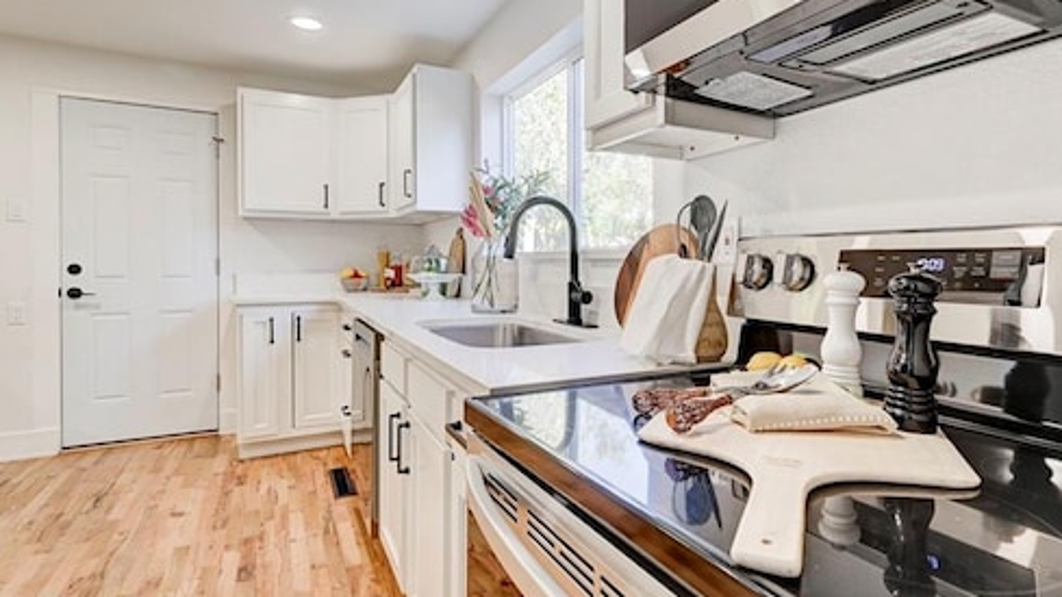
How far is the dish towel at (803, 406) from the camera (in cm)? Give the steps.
Edges: (731, 417), (891, 418)
True size ≈ 18.6 cm
Apparent size = sqrt((891 - 731)^2 + (418 - 417)^2) = 160 px
Focal length ≈ 570 px
Depth = focal length * true size / apparent size = 570 * 18.6 / 160 = 66.3 cm
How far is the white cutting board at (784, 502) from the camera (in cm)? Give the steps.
Edges: (640, 440), (981, 479)
True size ≈ 34.0 cm
Apparent size = sqrt((981 - 640)^2 + (479 - 440)^2) = 343 px
Depth = focal length * true size / apparent size = 570 * 34.0 / 343 = 56.5 cm
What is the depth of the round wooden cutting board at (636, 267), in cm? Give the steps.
Edges: (613, 313), (695, 237)
True size ≈ 29.1 cm
Apparent size = sqrt((695 - 613)^2 + (313 - 237)^2) = 112 px
Depth = focal length * true size / apparent size = 570 * 29.1 / 112 = 148.1 cm
